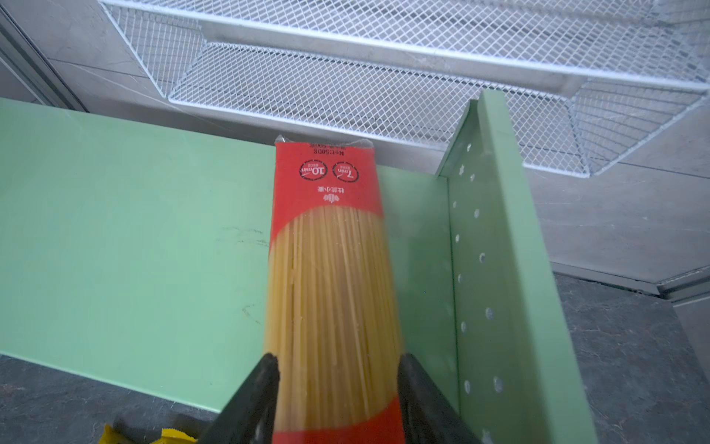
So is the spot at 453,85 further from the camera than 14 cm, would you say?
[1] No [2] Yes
[2]

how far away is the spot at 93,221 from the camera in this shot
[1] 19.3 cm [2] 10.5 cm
[1]

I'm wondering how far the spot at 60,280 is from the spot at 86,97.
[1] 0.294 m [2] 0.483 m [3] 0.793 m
[2]

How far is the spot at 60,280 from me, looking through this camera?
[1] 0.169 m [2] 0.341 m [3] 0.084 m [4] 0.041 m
[1]

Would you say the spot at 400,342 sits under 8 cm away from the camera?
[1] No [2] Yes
[1]

